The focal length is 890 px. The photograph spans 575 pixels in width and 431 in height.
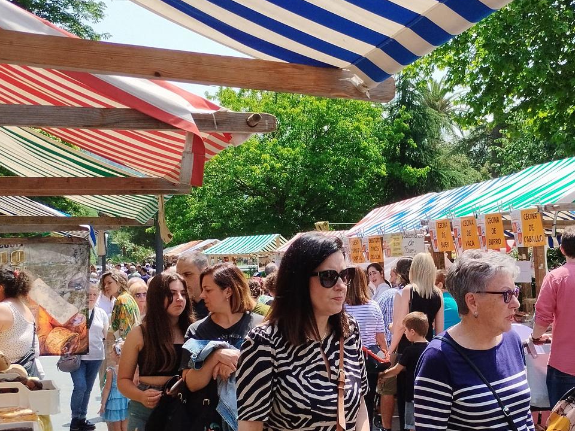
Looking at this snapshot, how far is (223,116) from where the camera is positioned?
12.5ft

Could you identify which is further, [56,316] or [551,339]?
[56,316]

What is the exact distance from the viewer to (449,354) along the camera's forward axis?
335 cm

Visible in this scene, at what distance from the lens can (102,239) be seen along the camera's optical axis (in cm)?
2271

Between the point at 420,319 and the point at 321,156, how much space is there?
3183 cm

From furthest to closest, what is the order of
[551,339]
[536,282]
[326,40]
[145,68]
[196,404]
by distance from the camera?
[536,282] > [551,339] > [196,404] > [326,40] > [145,68]

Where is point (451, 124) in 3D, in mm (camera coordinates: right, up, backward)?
(9289, 5129, -50226)

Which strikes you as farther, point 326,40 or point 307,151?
point 307,151

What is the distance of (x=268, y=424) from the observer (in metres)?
3.21

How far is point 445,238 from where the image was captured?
11.7 m

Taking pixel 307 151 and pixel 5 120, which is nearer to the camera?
pixel 5 120

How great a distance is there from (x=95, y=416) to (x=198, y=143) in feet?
31.0

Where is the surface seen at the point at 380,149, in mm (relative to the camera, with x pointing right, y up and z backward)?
(4244, 3001, -40682)

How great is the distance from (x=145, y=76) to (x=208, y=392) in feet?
8.27

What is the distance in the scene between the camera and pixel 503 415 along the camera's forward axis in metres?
3.28

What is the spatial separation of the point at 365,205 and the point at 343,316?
36.8 metres

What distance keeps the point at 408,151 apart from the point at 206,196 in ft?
33.2

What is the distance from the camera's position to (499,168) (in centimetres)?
5105

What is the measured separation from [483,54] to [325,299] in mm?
17743

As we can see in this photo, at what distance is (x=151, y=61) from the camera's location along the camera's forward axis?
9.63 feet

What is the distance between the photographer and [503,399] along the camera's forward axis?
3297 millimetres

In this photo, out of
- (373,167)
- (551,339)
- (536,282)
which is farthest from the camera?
(373,167)

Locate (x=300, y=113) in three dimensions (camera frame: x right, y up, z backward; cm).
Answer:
(65, 449, -4004)
